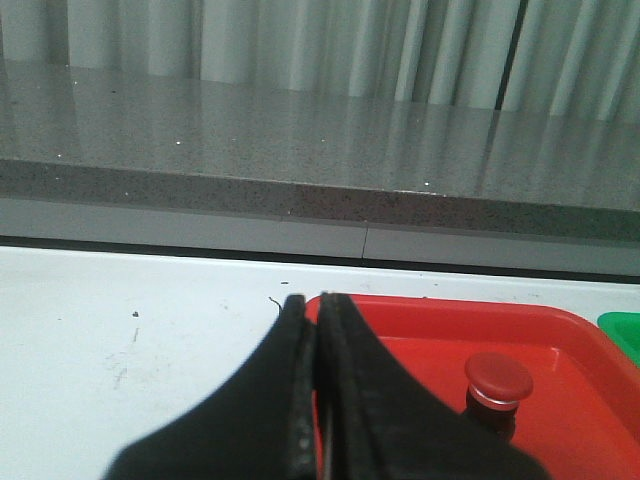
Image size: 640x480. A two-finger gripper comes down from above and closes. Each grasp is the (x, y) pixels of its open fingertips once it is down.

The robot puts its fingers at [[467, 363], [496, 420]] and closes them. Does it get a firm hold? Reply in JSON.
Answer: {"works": false, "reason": "finger_hits_object"}

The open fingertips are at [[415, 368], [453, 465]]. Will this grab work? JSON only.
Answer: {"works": false, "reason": "slips"}

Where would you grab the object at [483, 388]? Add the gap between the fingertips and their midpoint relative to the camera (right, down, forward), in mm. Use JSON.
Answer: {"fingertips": [[439, 392], [540, 433]], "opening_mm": 60, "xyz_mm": [101, 118, 299]}

